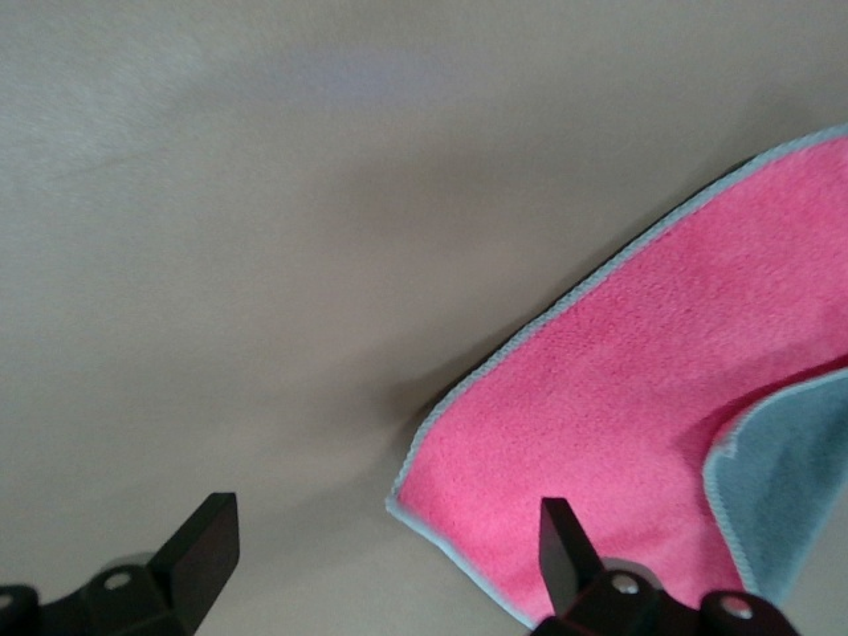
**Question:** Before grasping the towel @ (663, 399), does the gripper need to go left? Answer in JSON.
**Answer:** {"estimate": false}

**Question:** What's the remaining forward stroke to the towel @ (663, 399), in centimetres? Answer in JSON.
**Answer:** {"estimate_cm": 6.6}

